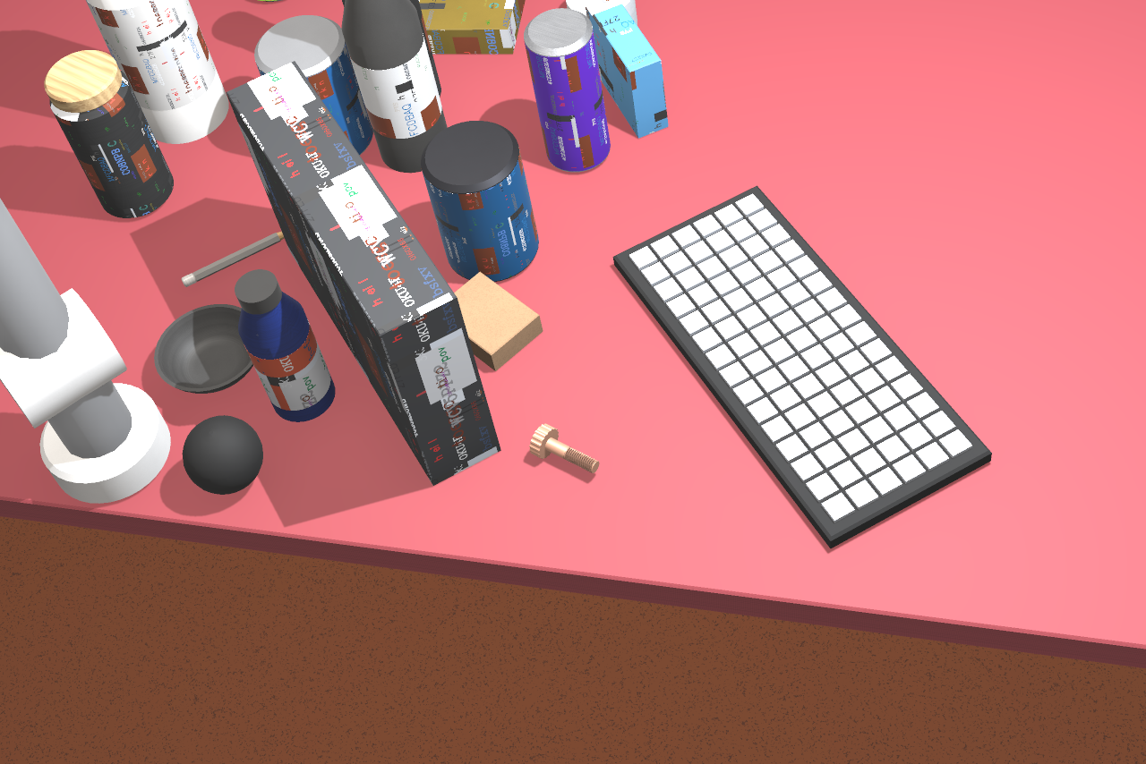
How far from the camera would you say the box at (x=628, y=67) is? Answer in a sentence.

That's 1.30 m.

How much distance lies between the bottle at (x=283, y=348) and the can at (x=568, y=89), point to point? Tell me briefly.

Somewhere around 0.30 m.

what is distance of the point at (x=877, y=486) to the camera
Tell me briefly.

Roughly 1.11 m from the viewpoint.

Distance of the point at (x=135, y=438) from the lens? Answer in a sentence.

The point at (x=135, y=438) sits about 1.19 m away.

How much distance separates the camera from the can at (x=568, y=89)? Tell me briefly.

Depth: 1.27 m.

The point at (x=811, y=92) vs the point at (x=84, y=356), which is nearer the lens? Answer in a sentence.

The point at (x=84, y=356) sits closer.

